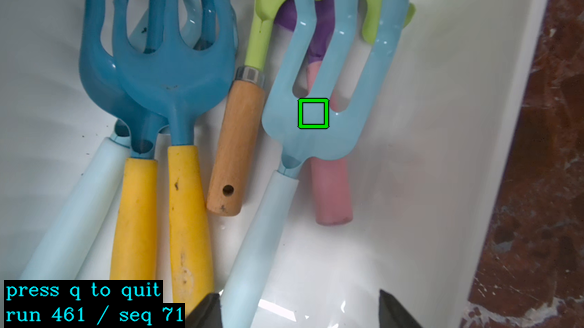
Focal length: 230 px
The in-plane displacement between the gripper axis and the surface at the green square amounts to 0.4 inches to the right and 2.1 inches up.
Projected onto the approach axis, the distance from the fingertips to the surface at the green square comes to 3.4 inches.
